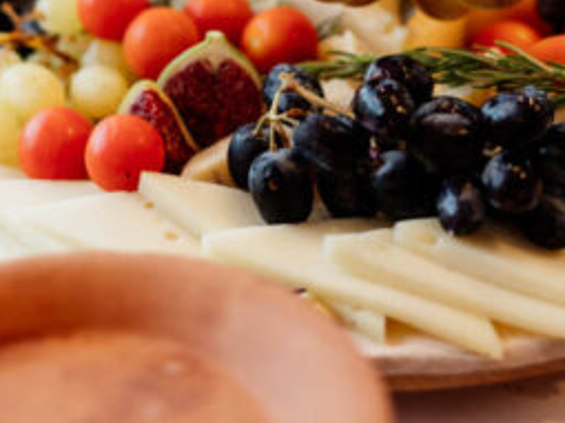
**Jaw opening for the fig near <213, 89>, in centimeters?**
4

**What's the distance between the fig near <213, 89> and the cheese platter near <355, 71>, in centimeters?**
6

